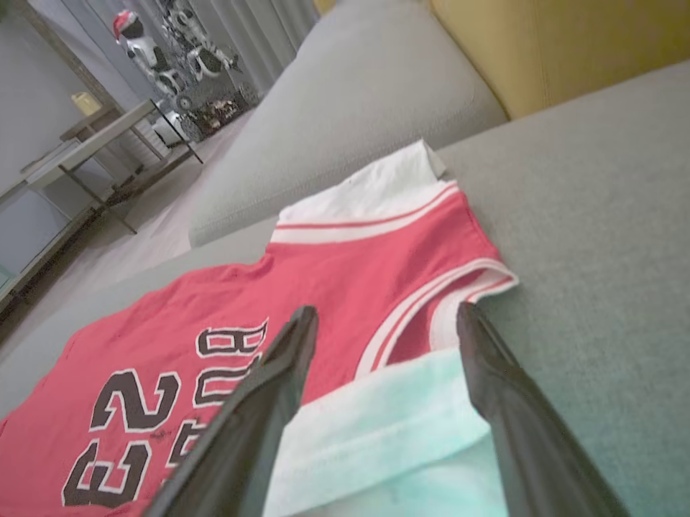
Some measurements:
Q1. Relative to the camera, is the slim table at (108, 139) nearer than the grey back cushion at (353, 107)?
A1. no

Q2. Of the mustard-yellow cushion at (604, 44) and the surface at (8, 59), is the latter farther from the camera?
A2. yes

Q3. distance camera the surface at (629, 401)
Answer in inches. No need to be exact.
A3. I'd say 4 in.

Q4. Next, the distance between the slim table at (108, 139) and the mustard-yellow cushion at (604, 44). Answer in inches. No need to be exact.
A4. The distance is about 84 in.

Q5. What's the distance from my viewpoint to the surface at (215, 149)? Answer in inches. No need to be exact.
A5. Close to 105 in.

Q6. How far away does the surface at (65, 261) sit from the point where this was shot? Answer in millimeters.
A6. 2429 mm from the camera.

